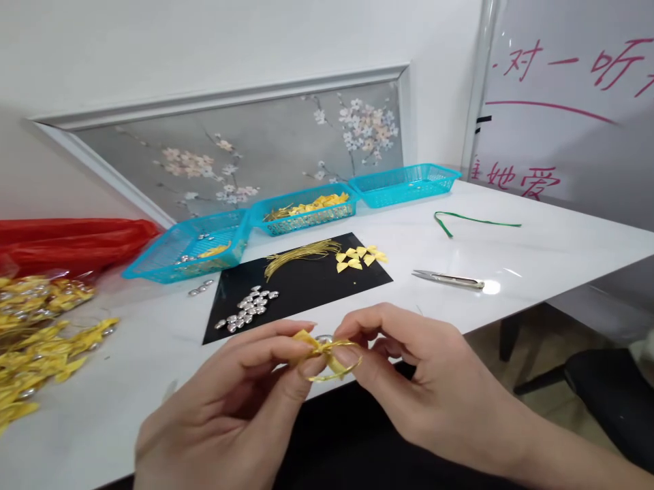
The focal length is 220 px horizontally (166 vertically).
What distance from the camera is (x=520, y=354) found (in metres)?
0.688

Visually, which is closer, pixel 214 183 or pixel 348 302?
pixel 348 302

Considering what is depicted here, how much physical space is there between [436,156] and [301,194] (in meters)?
0.484

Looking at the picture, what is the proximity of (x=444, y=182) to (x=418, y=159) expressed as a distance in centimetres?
20.1

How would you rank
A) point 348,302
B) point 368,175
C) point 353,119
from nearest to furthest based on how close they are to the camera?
point 348,302 < point 353,119 < point 368,175

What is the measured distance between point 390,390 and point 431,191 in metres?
0.592

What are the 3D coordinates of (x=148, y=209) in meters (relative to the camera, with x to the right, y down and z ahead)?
(-0.439, -0.120, 0.630)

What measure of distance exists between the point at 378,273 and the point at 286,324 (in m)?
0.235

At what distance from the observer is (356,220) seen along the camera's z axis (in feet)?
1.821

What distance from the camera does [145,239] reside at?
0.581 m

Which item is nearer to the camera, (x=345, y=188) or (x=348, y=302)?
(x=348, y=302)

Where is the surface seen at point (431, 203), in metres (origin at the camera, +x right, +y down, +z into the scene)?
(0.273, -0.146, 0.526)

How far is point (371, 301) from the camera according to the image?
0.306 m

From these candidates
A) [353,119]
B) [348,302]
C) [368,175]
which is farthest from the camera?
[368,175]

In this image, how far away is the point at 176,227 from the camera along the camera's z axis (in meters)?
0.644

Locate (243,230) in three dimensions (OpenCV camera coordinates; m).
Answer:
(-0.188, -0.047, 0.543)

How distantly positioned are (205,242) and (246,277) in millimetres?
269

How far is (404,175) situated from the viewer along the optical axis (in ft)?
2.214

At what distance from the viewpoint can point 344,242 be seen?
1.501ft

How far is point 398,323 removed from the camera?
0.116m

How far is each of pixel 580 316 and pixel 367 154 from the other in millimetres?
904

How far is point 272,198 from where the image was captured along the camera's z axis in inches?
26.52
